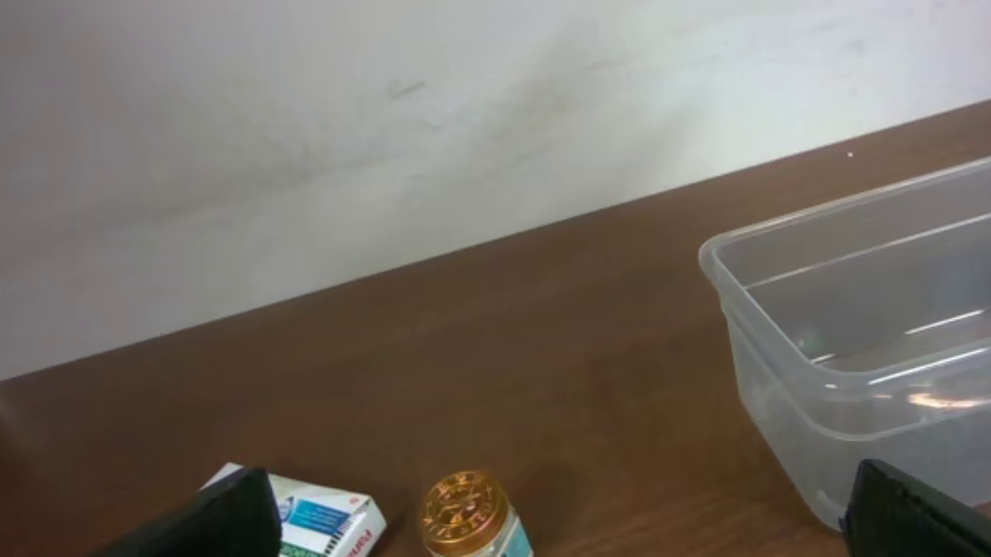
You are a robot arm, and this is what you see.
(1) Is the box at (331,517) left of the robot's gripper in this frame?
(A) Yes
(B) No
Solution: A
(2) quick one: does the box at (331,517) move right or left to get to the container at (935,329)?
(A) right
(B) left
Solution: A
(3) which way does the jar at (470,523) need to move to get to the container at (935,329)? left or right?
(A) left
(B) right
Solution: B
